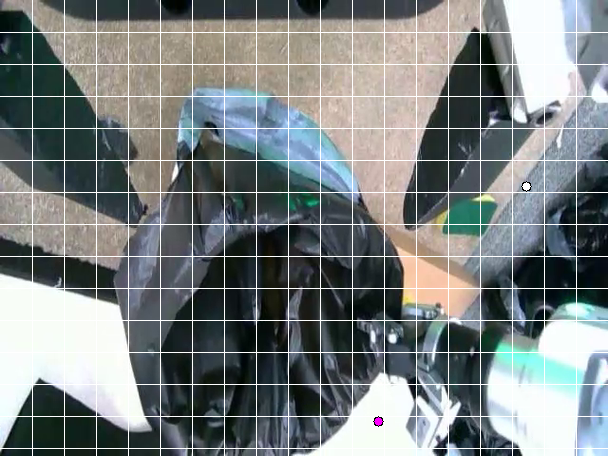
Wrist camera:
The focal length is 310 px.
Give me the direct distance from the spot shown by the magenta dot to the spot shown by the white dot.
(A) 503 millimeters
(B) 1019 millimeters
A
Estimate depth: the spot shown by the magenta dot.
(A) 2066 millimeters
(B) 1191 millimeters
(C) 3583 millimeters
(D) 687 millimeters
D
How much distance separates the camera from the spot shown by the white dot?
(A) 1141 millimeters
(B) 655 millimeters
B
